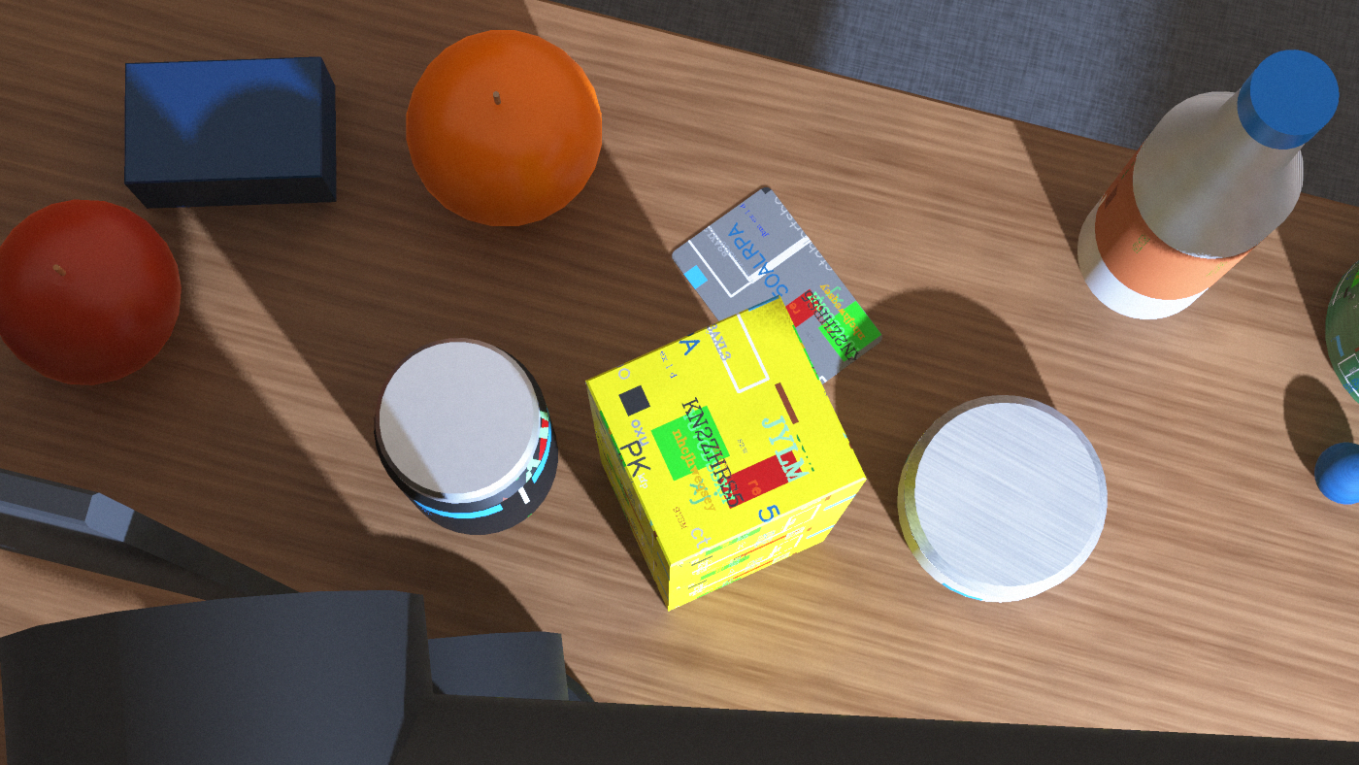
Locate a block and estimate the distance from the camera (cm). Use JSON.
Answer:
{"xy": [230, 132], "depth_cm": 92.6}

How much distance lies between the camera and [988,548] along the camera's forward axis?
90.5cm

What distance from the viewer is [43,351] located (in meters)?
0.893

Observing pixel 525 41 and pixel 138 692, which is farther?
pixel 525 41

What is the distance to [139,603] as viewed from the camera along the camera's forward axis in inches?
36.75

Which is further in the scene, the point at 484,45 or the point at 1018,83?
the point at 1018,83

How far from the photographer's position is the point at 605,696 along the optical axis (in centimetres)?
92.8

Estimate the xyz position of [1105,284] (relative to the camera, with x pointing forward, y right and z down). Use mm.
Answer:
(939, 183, -42)

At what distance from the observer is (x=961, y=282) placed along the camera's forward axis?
961mm

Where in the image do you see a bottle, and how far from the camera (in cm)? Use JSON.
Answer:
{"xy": [1206, 187], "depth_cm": 79.9}

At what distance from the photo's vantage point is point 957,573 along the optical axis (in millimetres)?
904

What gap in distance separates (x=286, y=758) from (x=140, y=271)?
42.7 cm

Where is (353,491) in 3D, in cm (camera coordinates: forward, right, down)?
(94.3, -14.0, 4.7)

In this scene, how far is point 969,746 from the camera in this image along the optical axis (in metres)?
0.567

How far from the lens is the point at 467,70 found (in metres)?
0.900

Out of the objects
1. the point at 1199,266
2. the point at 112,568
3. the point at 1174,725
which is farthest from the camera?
the point at 1174,725

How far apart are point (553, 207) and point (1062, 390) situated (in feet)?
0.771

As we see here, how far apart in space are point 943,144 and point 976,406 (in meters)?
0.129

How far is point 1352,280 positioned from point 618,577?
33.6 cm
